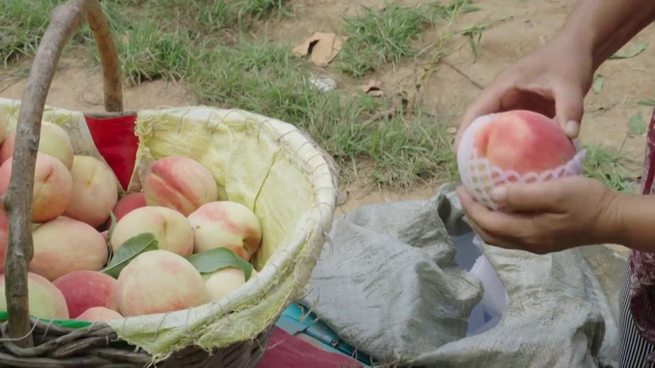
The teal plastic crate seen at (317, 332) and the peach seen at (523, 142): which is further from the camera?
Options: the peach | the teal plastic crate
the teal plastic crate

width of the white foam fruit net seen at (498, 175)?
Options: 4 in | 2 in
4 in

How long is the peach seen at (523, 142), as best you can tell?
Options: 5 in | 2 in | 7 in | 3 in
3 in

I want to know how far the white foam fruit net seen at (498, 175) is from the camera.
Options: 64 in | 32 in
32 in

